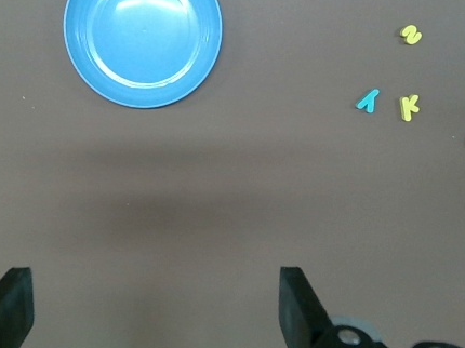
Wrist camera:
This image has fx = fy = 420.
(1) is the gripper right of the blue plate at 143,15
Write 1 for yes and 0 for no.
Solution: 1
(2) How far is the blue plate at 143,15 from me, looking through this camera?
Solution: 21.0 inches
